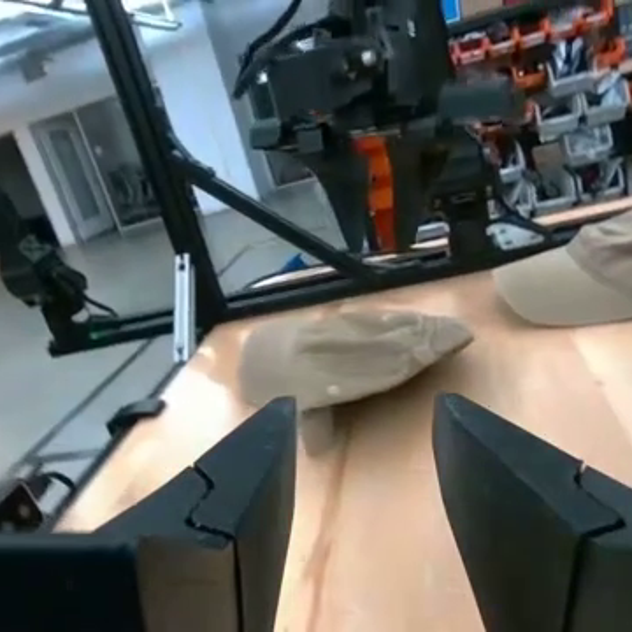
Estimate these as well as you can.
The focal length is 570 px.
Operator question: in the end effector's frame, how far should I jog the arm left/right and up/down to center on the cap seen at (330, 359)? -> right: 0.3 inches, down: 5.2 inches
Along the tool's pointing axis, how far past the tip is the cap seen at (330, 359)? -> 12.5 inches
